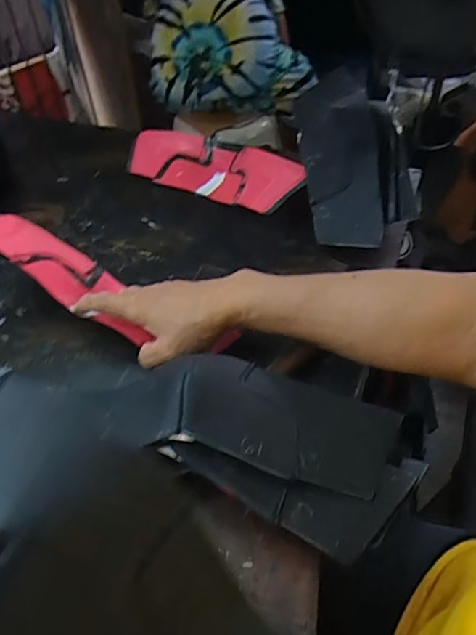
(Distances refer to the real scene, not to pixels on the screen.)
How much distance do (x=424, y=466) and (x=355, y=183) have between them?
317mm

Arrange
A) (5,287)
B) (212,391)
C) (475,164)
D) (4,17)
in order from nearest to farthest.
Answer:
(212,391), (5,287), (475,164), (4,17)

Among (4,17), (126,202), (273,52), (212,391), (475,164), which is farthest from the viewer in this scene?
(4,17)

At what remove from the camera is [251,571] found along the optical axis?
0.32 m

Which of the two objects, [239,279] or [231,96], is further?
[231,96]

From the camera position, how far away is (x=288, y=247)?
1.970 feet

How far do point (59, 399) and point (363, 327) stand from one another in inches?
10.73

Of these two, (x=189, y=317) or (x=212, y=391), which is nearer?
(x=212, y=391)

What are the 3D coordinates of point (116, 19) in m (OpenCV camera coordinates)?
(-0.341, -0.834, 1.393)

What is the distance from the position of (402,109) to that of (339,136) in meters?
1.12

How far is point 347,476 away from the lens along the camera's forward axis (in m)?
0.33

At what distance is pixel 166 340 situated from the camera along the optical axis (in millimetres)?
434

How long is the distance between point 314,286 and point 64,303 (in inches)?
9.70

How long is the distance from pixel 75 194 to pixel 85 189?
1.6 centimetres

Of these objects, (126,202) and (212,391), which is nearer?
(212,391)

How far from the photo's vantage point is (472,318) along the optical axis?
0.36 meters

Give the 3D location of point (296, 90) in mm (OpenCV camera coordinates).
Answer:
(152, -592, 1296)

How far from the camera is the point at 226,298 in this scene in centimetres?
42.1

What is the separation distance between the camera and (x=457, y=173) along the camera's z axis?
1.48 m

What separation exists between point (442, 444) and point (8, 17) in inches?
87.93

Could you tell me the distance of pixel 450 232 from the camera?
1.67 m

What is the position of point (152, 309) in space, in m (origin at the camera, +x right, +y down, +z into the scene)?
(-0.076, -0.007, 0.443)

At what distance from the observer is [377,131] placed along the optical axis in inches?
22.45
